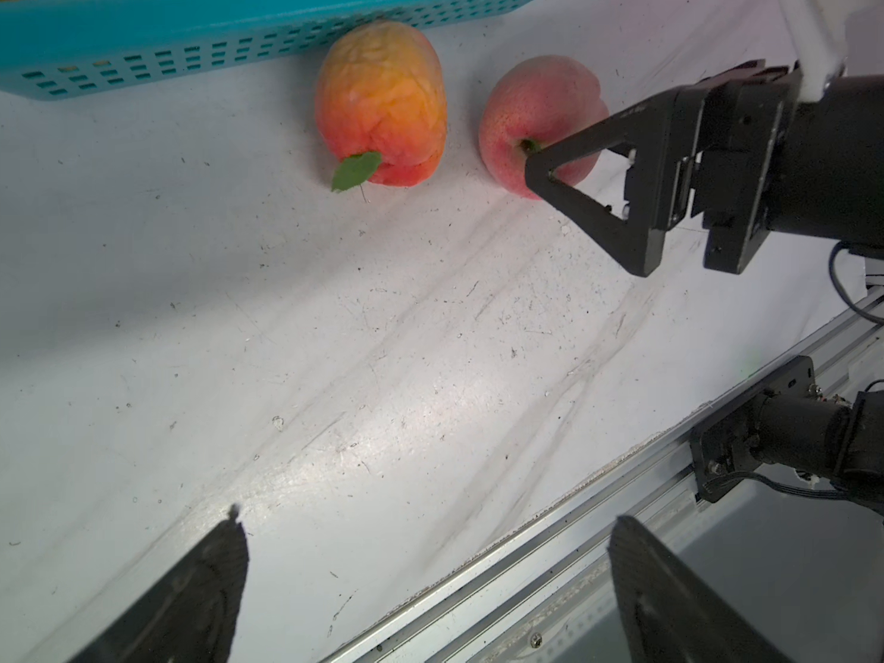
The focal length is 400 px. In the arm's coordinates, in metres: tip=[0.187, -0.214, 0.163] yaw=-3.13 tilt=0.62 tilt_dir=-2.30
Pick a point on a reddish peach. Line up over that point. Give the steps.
Reddish peach: at (545, 101)
Going straight down, the gripper lands at: (304, 395)
Gap right in the image ≈ 0.111 m
Gap up in the image ≈ 0.147 m
Image right, in the arm's axes = (cos(yaw), sin(yaw)) = (cos(-3.13), sin(-3.13)) = (-1.000, -0.012)
Image up, in the arm's axes = (-sin(yaw), cos(yaw)) = (0.012, -1.000)
Move = gap right × image right + gap up × image up = 0.111 × (-1.000, -0.012) + 0.147 × (0.012, -1.000) = (-0.109, -0.148) m
New position = tip + move = (0.187, -0.214) + (-0.109, -0.148) = (0.078, -0.362) m
Distance to move = √((-0.109)² + (-0.148)²) = 0.184 m
Lined up to begin with (within 0.02 m)? 0.184 ≥ 0.02, so no
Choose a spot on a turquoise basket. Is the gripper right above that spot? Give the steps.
Turquoise basket: at (57, 46)
Going straight down, the gripper lands at: (304, 395)
Gap right in the image ≈ -0.077 m
Gap up in the image ≈ 0.111 m
Image right, in the arm's axes = (cos(yaw), sin(yaw)) = (cos(-3.13), sin(-3.13)) = (-1.000, -0.012)
Image up, in the arm's axes = (-sin(yaw), cos(yaw)) = (0.012, -1.000)
Move = gap right × image right + gap up × image up = -0.077 × (-1.000, -0.012) + 0.111 × (0.012, -1.000) = (0.078, -0.110) m
New position = tip + move = (0.187, -0.214) + (0.078, -0.110) = (0.265, -0.324) m
Distance to move = √(0.078² + (-0.110)²) = 0.135 m
Lined up (within 0.02 m)? 0.135 ≥ 0.02, so no
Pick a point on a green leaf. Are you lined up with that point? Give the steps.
Green leaf: at (359, 165)
Going straight down, the gripper lands at: (304, 395)
Gap right in the image ≈ 0.021 m
Gap up in the image ≈ 0.114 m
Image right, in the arm's axes = (cos(yaw), sin(yaw)) = (cos(-3.13), sin(-3.13)) = (-1.000, -0.012)
Image up, in the arm's axes = (-sin(yaw), cos(yaw)) = (0.012, -1.000)
Move = gap right × image right + gap up × image up = 0.021 × (-1.000, -0.012) + 0.114 × (0.012, -1.000) = (-0.020, -0.114) m
New position = tip + move = (0.187, -0.214) + (-0.020, -0.114) = (0.167, -0.328) m
Distance to move = √((-0.020)² + (-0.114)²) = 0.116 m
Lined up (within 0.02 m)? 0.116 ≥ 0.02, so no
